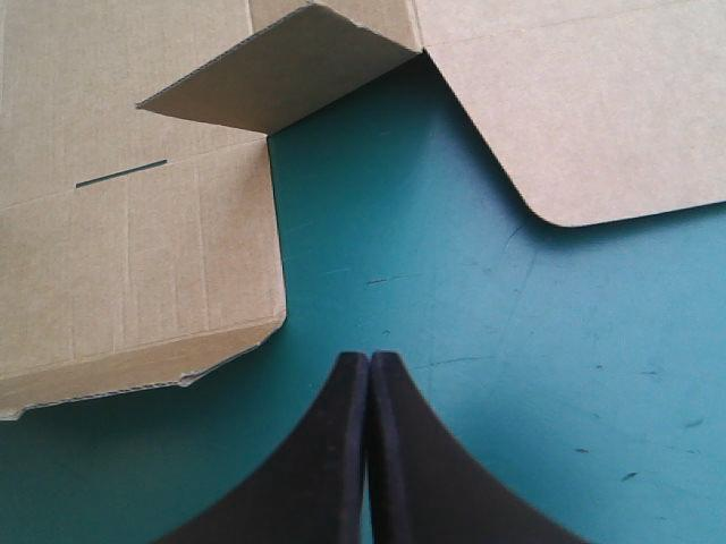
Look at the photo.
> Camera distance of the spot at (472, 346), in cm? Digits only.
23.1
> For my depth test, please say which of the spot at (405, 98) and the spot at (716, 98) is the farther object.
spot at (405, 98)
> Please identify which of the spot at (585, 121) and the spot at (124, 262) is nearest the camera.
spot at (585, 121)
